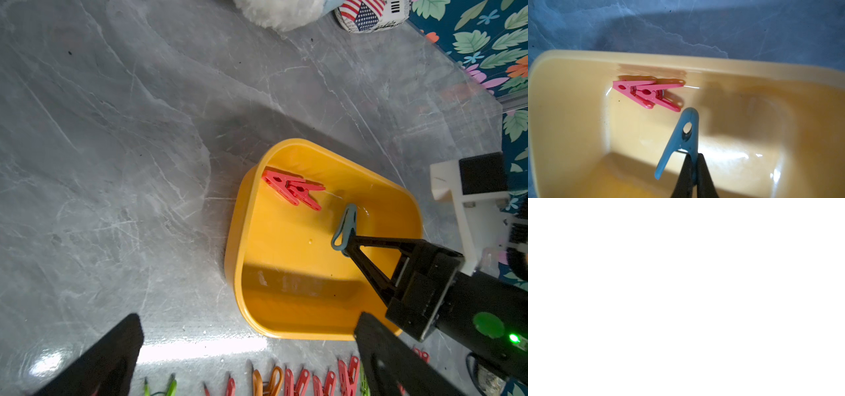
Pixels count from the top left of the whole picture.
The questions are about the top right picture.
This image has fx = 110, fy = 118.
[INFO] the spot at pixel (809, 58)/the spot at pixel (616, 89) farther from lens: the spot at pixel (616, 89)
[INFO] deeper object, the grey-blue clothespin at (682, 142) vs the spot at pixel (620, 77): the spot at pixel (620, 77)
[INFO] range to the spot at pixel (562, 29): 0.164 m
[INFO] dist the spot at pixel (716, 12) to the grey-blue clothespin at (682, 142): 0.118 m
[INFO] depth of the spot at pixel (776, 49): 0.098 m
